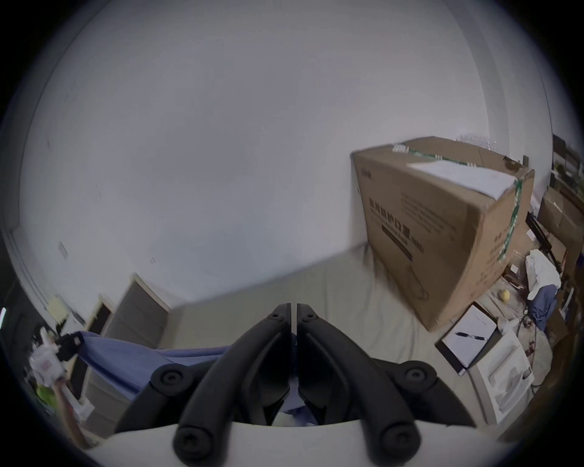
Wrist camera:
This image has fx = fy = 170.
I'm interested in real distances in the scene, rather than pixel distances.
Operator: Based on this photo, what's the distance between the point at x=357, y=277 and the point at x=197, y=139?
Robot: They're about 0.945 meters apart.
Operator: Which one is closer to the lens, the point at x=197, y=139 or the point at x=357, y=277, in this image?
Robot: Closer: the point at x=197, y=139
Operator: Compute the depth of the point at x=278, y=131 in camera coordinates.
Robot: Close to 0.615 meters.
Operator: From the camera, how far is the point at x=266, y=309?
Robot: 0.809 meters or so.
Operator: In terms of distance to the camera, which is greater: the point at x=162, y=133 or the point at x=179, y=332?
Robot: I'd go with the point at x=179, y=332.
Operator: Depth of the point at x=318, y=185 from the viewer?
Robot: It's roughly 0.749 meters from the lens.
